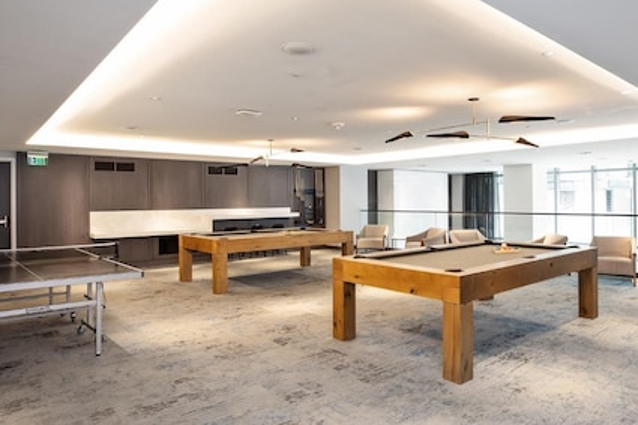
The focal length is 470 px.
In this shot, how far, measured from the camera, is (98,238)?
30.5ft

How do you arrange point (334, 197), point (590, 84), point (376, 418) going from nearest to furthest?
point (376, 418) → point (590, 84) → point (334, 197)

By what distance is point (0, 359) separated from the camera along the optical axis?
418cm

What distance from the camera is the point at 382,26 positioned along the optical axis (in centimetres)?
294

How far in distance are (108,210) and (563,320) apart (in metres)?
8.24

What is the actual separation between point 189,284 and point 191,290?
511mm

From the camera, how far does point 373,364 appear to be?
369cm

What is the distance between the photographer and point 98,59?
325 centimetres

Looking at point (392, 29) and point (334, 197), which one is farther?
point (334, 197)

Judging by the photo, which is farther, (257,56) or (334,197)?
(334,197)

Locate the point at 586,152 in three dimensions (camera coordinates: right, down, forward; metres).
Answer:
(5.24, -1.18, 8.67)

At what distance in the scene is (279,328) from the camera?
4820 mm

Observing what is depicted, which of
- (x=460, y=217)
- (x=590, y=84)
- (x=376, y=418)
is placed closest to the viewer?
(x=376, y=418)

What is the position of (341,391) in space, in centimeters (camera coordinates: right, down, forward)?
(17, 119, 322)

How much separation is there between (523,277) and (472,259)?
64cm

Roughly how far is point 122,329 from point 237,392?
2193 mm

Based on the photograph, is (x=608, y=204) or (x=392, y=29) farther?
(x=608, y=204)

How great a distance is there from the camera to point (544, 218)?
44.1ft

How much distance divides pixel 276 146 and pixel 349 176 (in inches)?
143

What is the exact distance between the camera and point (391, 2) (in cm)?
260

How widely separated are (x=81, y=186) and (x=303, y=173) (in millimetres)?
5179

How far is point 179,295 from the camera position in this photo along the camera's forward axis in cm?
664

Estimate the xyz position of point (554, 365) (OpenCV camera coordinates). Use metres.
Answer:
(1.81, 1.17, 3.47)
